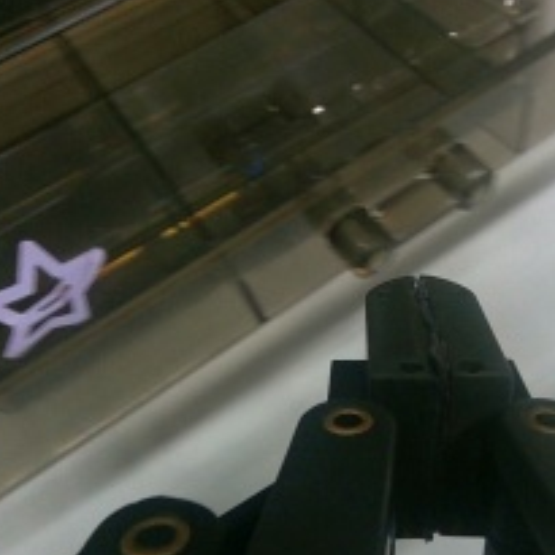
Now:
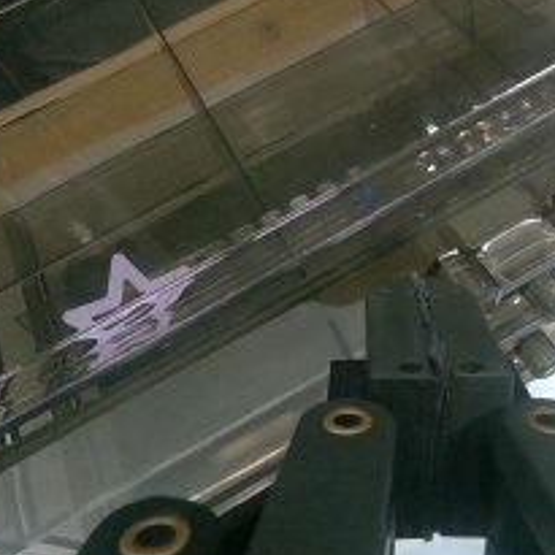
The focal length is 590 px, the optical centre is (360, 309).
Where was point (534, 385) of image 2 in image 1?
hidden
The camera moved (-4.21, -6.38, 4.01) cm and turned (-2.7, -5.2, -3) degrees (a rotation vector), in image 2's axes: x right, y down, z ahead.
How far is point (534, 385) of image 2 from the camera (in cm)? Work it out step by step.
In image 1: hidden, so can't triangulate
Depth by eye ≈ 18.0 cm
